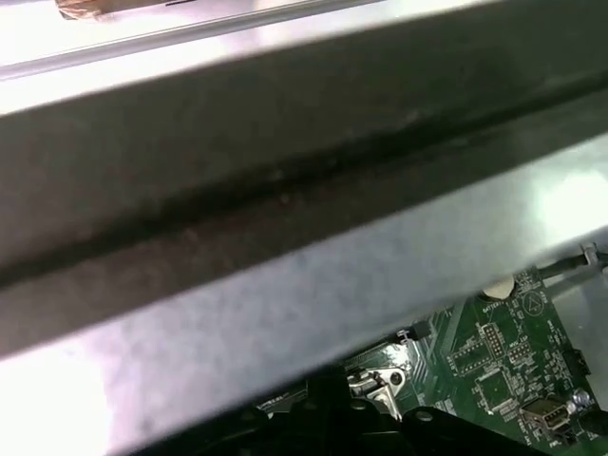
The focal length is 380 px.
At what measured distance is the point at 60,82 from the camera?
188mm

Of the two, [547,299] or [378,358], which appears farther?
[547,299]

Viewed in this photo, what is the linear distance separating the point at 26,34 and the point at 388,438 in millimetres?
241

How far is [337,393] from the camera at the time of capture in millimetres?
120

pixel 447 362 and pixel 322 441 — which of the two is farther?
pixel 447 362

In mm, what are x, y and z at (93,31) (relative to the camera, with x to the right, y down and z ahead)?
(-109, -105, 195)

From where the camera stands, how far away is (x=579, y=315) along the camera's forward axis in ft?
0.696

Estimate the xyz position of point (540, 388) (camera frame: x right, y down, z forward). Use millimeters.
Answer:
(118, 77, 184)

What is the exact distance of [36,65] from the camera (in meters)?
0.187

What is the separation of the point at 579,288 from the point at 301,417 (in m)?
0.199

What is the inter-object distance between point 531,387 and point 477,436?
0.116 meters

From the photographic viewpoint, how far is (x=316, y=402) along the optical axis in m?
0.110

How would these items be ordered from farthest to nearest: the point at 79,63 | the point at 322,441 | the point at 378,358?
the point at 79,63 > the point at 378,358 > the point at 322,441

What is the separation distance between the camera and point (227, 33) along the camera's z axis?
8.29 inches

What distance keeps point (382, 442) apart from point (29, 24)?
0.244m

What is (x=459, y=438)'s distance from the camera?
0.304 feet

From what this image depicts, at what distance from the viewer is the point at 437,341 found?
17.9cm

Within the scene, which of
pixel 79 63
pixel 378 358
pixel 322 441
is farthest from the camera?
pixel 79 63

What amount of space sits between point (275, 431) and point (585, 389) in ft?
0.580

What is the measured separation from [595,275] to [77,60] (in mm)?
311

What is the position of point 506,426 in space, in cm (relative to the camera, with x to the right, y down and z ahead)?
(9.8, 9.3, 17.8)

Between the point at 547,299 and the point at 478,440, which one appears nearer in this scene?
the point at 478,440

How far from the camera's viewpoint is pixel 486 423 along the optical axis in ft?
0.577
